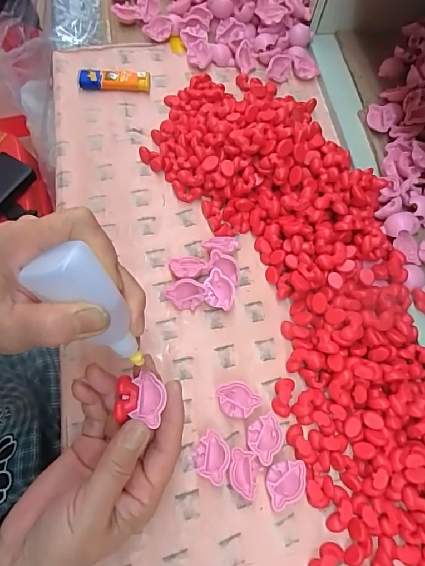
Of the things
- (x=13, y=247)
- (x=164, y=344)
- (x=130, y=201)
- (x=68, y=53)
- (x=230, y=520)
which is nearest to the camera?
(x=13, y=247)

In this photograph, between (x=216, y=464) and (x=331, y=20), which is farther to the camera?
(x=331, y=20)

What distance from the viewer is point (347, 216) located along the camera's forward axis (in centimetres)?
38.5

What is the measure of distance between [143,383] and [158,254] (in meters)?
0.144

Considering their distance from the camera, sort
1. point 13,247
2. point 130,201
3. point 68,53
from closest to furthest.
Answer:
point 13,247, point 130,201, point 68,53

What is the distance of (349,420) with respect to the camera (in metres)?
0.335

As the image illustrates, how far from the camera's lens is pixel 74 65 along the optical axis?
19.06 inches

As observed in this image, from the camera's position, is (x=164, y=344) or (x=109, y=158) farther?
(x=109, y=158)

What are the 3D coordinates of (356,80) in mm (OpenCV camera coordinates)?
(174, -244, 497)

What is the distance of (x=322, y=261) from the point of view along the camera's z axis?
373 millimetres

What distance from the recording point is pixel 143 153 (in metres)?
0.429

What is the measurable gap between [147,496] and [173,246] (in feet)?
0.709

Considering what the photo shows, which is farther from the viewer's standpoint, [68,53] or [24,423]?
[68,53]

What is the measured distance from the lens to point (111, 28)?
0.520 meters

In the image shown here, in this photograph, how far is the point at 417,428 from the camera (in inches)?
13.04

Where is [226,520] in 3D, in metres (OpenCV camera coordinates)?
(0.010, 0.178, 0.308)

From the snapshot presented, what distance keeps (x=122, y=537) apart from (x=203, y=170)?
1.015 feet

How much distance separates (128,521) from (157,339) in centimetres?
14.1

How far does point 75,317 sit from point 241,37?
44.7cm

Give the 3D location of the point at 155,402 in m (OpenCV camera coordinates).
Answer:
(-0.040, 0.083, 0.285)

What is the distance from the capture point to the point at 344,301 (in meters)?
0.366

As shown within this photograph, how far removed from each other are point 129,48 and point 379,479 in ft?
1.717

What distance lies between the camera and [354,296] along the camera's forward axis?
366 mm
